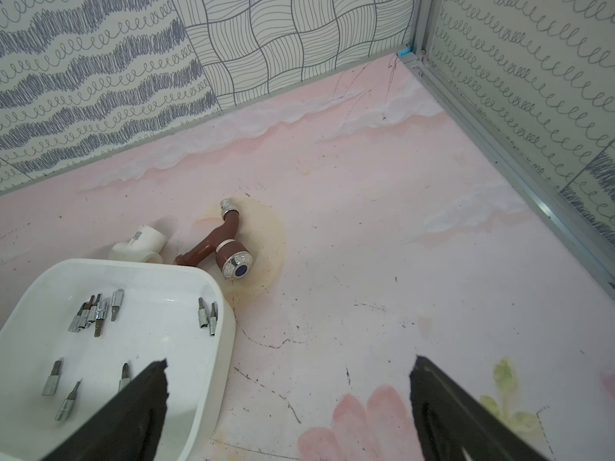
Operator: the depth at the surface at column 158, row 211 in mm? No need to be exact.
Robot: 378 millimeters
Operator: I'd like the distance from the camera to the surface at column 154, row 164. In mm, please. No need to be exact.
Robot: 427 millimeters
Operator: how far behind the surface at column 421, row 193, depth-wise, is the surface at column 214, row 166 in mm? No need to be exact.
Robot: 70 millimeters
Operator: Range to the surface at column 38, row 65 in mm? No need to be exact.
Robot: 348 millimeters
